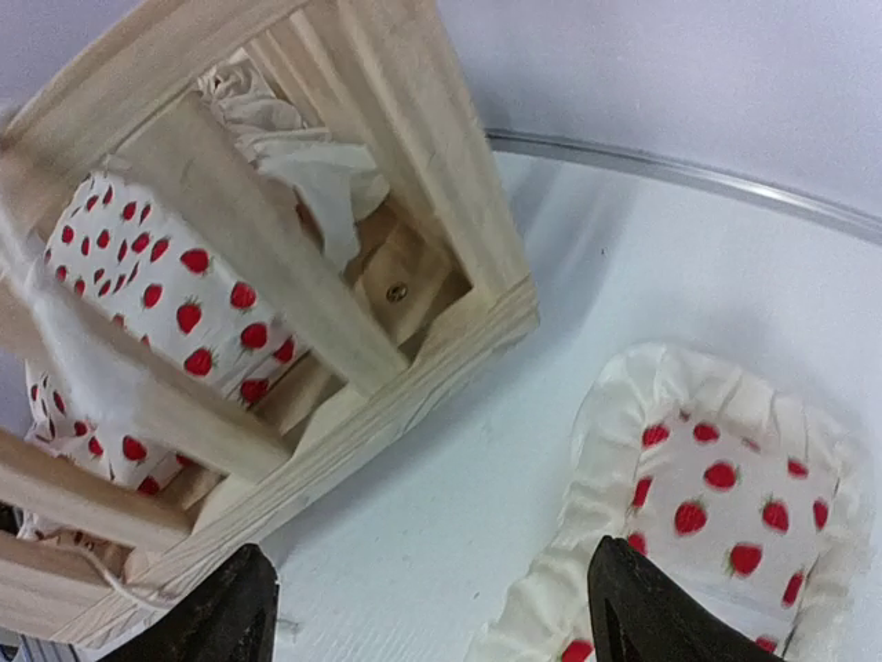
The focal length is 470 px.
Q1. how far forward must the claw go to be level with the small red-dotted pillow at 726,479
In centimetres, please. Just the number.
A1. 7.9

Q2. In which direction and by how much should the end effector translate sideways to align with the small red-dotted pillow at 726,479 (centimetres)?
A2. 14.2 to the right

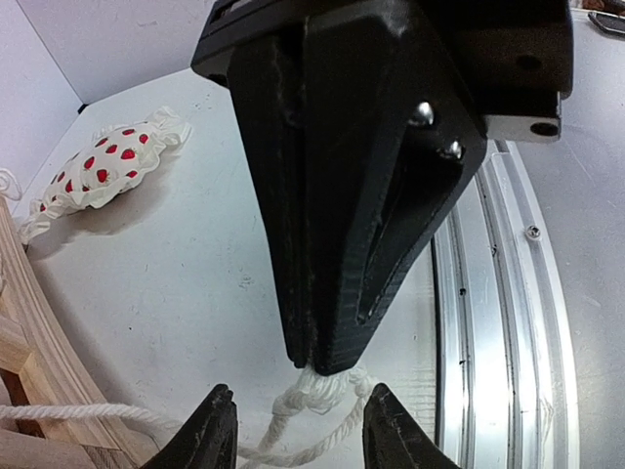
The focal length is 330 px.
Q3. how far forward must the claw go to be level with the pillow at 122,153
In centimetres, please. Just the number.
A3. 27.7

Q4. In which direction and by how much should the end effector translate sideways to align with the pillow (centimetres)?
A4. 20.5 to the left

